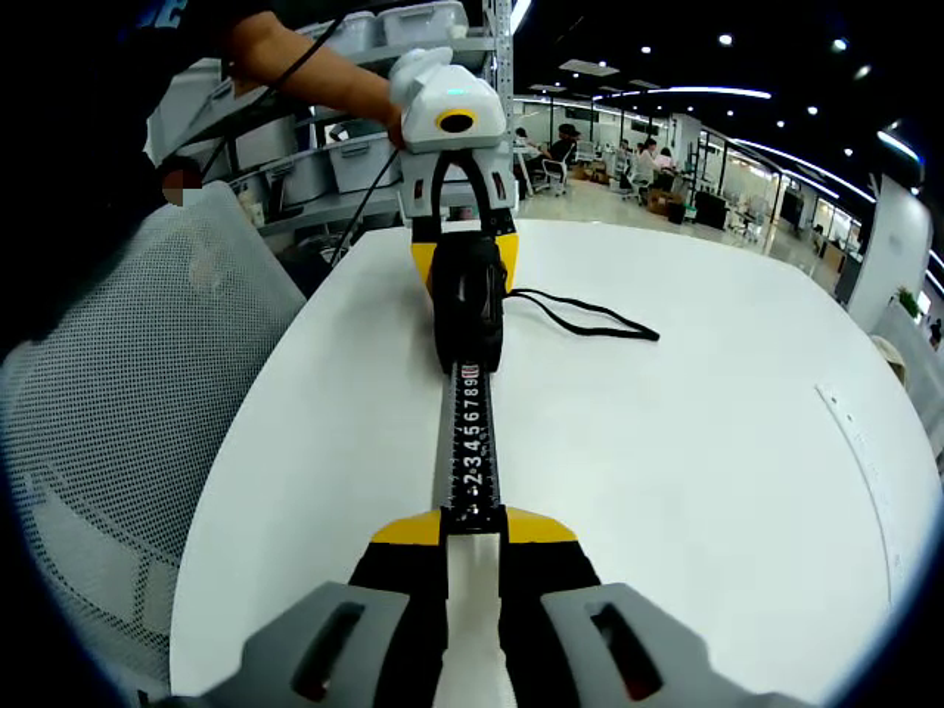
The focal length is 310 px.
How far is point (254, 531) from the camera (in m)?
0.127
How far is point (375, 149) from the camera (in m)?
0.941
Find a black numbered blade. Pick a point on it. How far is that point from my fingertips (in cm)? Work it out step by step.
Where the fingertips would meet: pixel (486, 507), depth ≈ 12.5 cm
Black numbered blade: pixel (474, 509), depth ≈ 11.8 cm
Forward = object depth − fingertip depth = 11.8 − 12.5 = -0.7 cm
Right of the fingertips ≈ -0.5 cm
Down from the fingertips ≈ -0.3 cm
Distance = √(forward² + right² + down²) = √((-0.7)² + (-0.5)² + (-0.3)²) = 0.9 cm
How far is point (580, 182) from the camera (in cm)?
465.5
